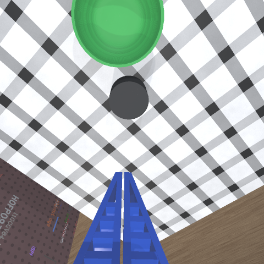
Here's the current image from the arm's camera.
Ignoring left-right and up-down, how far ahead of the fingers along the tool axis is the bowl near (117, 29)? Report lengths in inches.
~6.9 inches
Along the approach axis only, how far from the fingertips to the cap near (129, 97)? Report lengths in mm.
~151 millimeters
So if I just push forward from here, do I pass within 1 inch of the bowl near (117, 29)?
no
